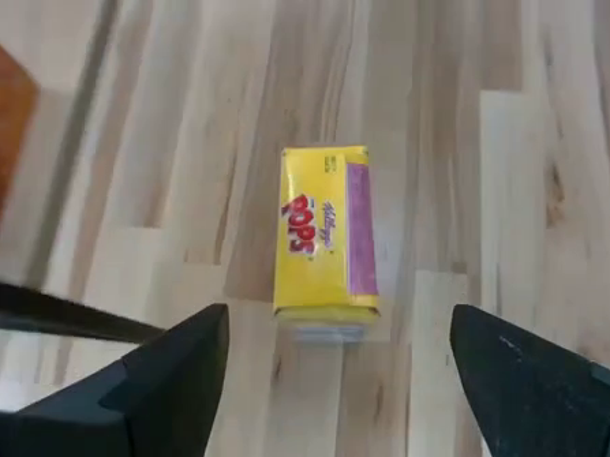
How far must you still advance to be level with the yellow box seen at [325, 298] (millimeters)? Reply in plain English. Looks like 57 mm.
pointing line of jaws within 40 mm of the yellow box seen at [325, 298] Yes.
